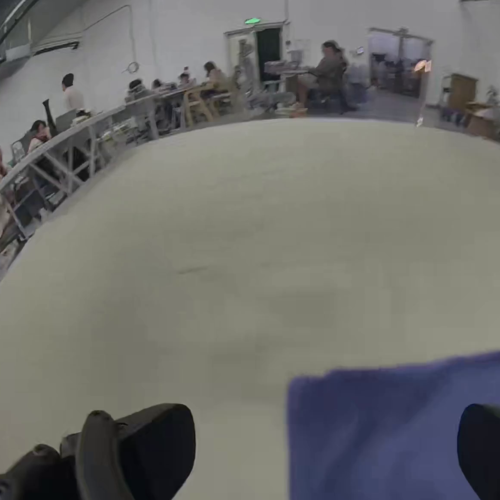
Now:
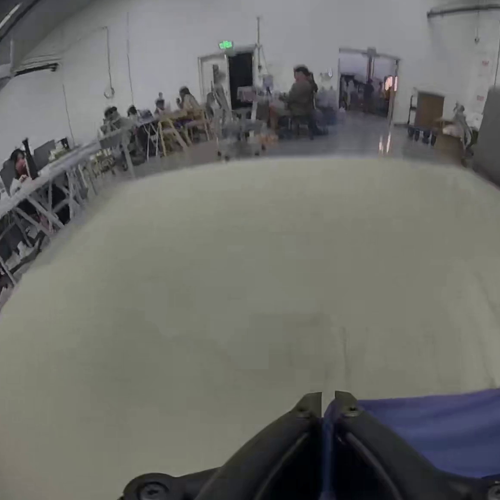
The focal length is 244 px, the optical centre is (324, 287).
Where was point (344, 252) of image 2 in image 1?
[382, 199]
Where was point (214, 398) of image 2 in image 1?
[224, 341]
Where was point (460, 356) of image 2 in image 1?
out of view
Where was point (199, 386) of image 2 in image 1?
[207, 327]
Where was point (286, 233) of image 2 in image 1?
[319, 179]
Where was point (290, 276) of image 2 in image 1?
[323, 216]
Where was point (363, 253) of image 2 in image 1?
[403, 202]
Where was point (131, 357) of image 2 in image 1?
[135, 295]
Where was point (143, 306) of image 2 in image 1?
[156, 245]
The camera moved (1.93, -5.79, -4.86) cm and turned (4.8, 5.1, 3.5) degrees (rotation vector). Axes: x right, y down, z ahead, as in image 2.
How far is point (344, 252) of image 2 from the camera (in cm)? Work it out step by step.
Same point in image 1: (382, 199)
Lens distortion: too large to triangulate
Depth by eye: about 48.1 cm
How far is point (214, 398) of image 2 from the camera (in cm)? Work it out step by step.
Same point in image 1: (224, 341)
Lens distortion: too large to triangulate
Depth by eye: about 26.2 cm
